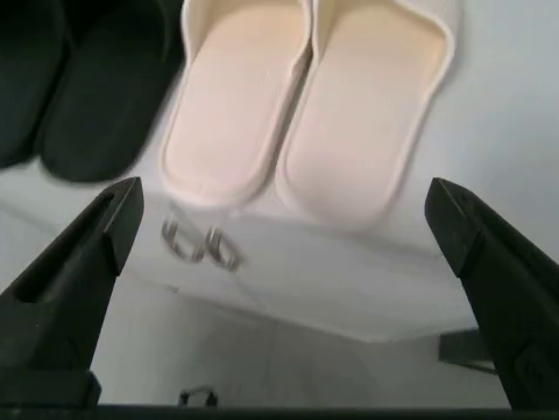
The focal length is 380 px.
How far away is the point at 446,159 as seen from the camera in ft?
0.97

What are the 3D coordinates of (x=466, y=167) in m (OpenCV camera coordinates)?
(0.139, -0.032, 0.289)

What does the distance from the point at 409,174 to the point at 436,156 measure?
0.03m

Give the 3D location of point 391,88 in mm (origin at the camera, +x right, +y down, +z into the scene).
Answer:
(90, -98, 310)

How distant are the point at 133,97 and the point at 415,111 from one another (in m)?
0.24

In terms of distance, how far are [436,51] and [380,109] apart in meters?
0.07

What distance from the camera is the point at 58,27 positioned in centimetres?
35.4

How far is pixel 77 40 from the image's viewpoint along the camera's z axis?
0.36m

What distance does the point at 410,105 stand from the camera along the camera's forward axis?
11.99 inches

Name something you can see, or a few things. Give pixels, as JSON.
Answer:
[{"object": "cream slippers", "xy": [310, 105]}]

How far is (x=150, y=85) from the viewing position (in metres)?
0.33

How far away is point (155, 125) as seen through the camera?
32.7cm

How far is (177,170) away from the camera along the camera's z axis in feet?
0.95

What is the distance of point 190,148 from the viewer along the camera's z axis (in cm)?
29.8

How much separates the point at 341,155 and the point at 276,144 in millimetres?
52
